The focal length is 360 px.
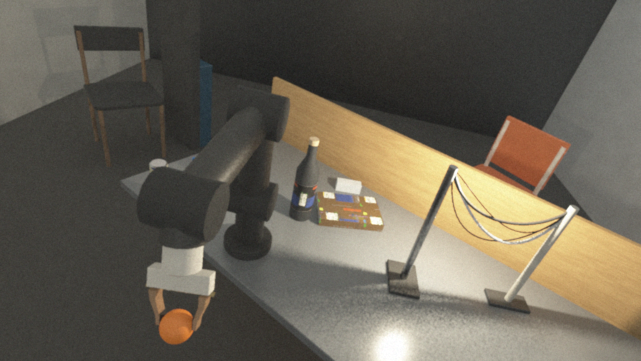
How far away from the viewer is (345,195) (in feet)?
4.44

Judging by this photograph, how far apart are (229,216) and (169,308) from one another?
858 millimetres

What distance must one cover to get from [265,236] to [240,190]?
206 millimetres

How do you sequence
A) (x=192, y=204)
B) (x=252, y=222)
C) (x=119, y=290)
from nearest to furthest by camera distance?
(x=192, y=204), (x=252, y=222), (x=119, y=290)

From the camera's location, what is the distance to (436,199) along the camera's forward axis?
0.92 metres

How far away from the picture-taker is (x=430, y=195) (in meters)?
1.36

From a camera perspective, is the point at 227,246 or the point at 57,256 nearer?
the point at 227,246

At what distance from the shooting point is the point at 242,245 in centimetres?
104.4

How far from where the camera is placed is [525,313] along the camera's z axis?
1.07 meters

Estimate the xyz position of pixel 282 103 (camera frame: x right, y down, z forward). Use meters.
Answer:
(-0.084, -0.173, 0.806)

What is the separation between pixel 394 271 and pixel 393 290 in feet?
0.25

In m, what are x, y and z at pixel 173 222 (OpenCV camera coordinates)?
(-0.244, 0.070, 0.597)

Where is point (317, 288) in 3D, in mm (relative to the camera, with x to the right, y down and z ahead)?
(-7, 303, 1010)

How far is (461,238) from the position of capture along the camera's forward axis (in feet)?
4.41

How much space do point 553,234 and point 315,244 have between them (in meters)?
0.66

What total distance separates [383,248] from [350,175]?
0.45 metres

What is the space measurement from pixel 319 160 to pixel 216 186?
1044 millimetres

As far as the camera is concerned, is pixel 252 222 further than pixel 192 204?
Yes

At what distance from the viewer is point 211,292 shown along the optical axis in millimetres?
664

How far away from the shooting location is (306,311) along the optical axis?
0.94 m

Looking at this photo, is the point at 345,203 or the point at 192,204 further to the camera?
the point at 345,203

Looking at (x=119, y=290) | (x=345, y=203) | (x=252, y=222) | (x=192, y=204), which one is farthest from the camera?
(x=119, y=290)

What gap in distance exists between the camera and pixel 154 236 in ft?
6.89
